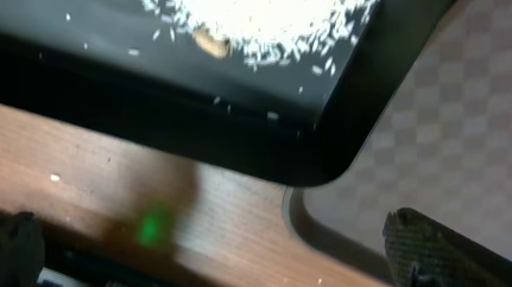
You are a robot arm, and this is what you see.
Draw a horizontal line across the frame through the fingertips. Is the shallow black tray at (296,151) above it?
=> Yes.
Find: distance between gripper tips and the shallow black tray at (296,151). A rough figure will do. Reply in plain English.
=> Distance is 14cm.
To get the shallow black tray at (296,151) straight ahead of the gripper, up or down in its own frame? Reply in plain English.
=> It's down.
